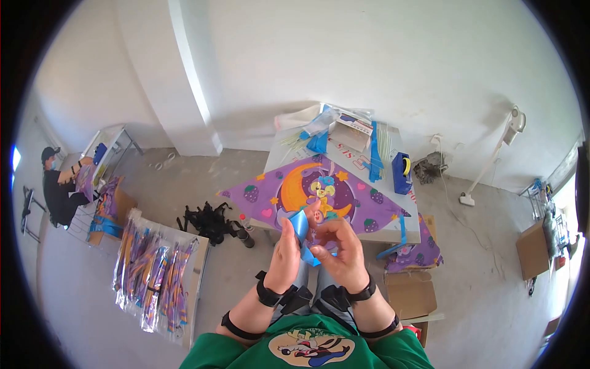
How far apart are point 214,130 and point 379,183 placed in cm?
118.1

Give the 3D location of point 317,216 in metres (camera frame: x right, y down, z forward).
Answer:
(0.065, 0.114, 0.781)

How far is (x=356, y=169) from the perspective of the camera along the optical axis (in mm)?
914

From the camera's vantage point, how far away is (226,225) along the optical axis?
3.820ft

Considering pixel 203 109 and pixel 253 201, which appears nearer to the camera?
pixel 253 201

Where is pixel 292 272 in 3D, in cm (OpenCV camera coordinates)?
(-1.4, 12.9, 27.1)

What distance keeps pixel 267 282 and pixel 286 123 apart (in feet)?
3.086

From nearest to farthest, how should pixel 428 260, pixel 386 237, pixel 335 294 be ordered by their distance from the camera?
pixel 335 294 < pixel 386 237 < pixel 428 260

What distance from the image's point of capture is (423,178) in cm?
140.0

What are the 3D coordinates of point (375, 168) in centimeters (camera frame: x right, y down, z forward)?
(37.6, -10.5, 91.2)

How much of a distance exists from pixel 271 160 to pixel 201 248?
69.6cm

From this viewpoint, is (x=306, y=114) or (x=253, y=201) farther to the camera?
(x=306, y=114)

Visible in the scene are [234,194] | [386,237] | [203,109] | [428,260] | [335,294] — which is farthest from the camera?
[203,109]

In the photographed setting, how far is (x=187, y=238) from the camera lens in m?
1.010

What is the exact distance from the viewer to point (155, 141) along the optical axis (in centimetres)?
142.4

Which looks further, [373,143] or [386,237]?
[373,143]

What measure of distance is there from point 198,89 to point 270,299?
1.258m

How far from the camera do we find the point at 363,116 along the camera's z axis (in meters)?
1.085

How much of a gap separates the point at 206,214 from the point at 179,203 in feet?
0.977

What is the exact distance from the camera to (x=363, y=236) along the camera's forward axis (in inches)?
29.11

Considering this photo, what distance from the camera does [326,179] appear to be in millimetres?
879

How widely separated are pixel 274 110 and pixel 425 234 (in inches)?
51.78

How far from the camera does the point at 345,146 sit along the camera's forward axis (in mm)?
987
